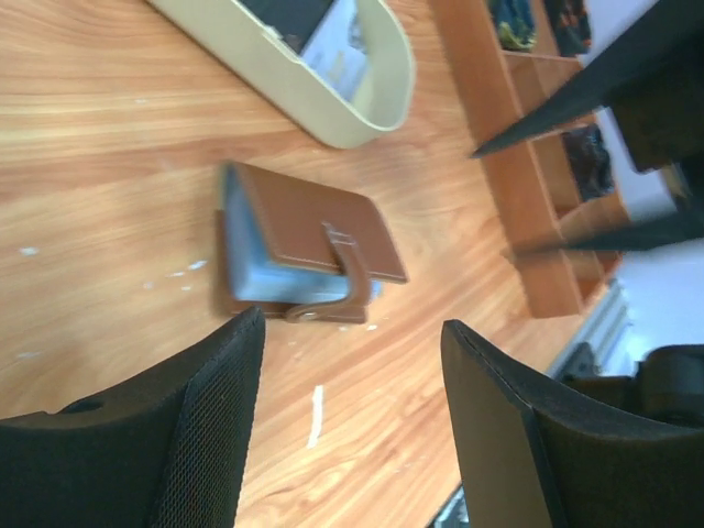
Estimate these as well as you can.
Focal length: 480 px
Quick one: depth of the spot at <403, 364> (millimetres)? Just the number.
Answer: 328
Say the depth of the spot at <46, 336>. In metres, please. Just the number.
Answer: 0.18
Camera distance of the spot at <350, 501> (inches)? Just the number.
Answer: 11
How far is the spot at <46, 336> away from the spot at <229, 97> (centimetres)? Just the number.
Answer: 16
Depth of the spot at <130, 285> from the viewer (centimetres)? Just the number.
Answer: 21
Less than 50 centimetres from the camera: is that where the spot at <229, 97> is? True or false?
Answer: True
